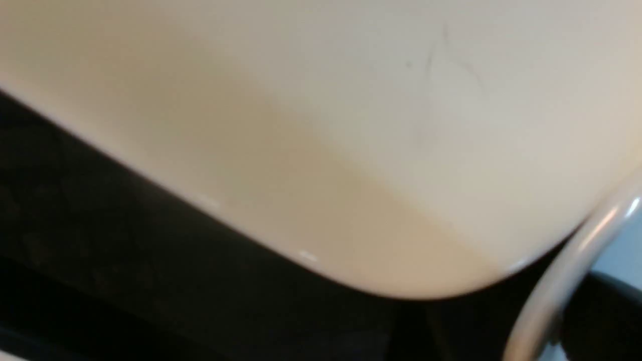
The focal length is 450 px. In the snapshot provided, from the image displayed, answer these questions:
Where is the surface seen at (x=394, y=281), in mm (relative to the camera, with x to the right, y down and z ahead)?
(12, 18, 87)

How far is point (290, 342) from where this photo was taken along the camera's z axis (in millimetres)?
122

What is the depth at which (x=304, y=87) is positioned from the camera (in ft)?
0.260

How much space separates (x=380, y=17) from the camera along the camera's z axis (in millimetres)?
79

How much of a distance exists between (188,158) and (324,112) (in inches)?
0.97

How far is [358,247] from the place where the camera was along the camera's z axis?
0.280 ft

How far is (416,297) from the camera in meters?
0.090

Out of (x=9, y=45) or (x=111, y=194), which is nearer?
(x=9, y=45)

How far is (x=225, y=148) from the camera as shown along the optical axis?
78 mm

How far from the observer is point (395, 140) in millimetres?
82

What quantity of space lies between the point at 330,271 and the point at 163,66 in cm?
4.6

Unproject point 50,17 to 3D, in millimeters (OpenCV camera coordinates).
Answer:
(-42, -26, 69)

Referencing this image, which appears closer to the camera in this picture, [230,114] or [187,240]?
[230,114]

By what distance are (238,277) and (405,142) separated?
0.053m

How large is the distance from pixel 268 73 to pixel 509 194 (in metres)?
0.051

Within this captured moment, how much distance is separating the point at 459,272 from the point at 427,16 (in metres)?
0.048

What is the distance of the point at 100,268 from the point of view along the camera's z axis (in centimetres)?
10.1

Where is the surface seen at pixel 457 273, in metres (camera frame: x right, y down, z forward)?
(0.025, 0.017, 0.089)

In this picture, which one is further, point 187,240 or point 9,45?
point 187,240

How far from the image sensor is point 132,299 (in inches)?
4.17

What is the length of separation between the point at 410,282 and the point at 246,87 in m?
0.047
